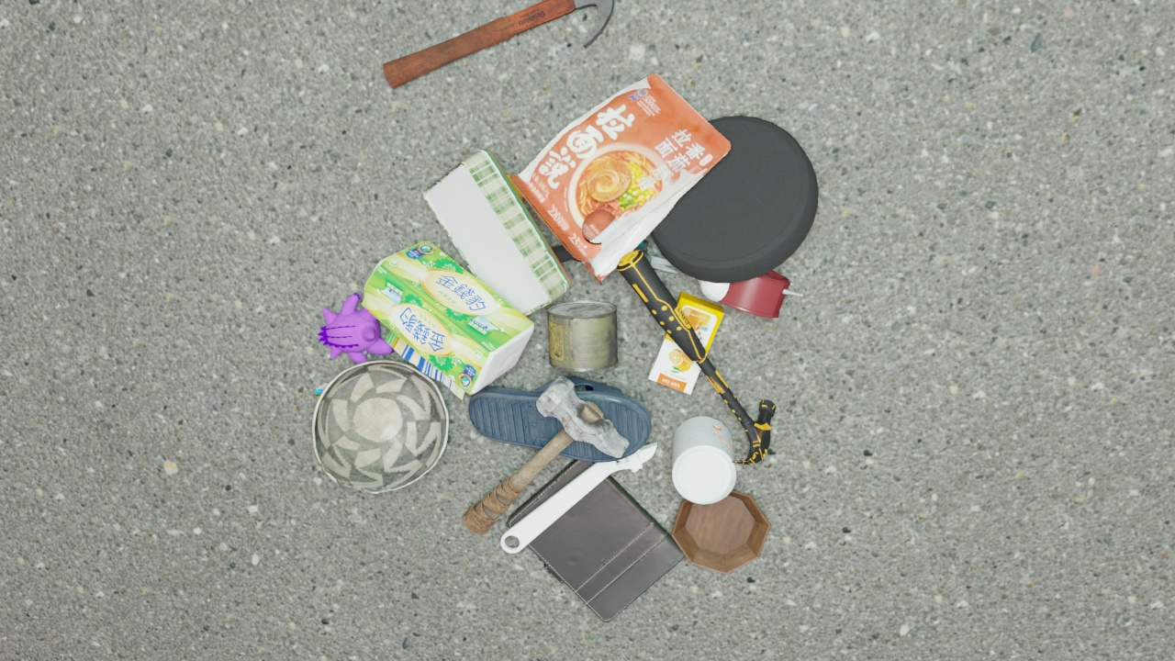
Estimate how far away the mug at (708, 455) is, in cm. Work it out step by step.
Edge pixels: (703, 416), (703, 505)
Actual span parallel to the image plane ≈ 11.5 cm
Span in the image = 505 − 416 = 89 px
Focal length ≈ 840 px
Distance = focal length × actual span / span in the image = 840 × 11.5 / 89 = 108.5 cm
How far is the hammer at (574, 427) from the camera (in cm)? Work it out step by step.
Edge pixels: (472, 532), (598, 406)
Actual span parallel to the image plane ≈ 23.5 cm
Span in the image = √((598 − 472)² + (532 − 406)²) = 178 px
Distance = focal length × actual span / span in the image = 840 × 23.5 / 178 = 110.9 cm
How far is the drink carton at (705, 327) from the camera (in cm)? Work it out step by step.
Edge pixels: (704, 299), (670, 387)
Actual span parallel to the image plane ≈ 12.3 cm
Span in the image = √((704 − 670)² + (387 − 299)²) = 94 px
Distance = focal length × actual span / span in the image = 840 × 12.3 / 94 = 109.9 cm
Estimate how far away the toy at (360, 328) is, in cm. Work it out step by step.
Edge pixels: (355, 292), (387, 354)
Actual span parallel to the image plane ≈ 9.4 cm
Span in the image = √((387 − 355)² + (354 − 292)²) = 70 px
Distance = focal length × actual span / span in the image = 840 × 9.4 / 70 = 112.8 cm
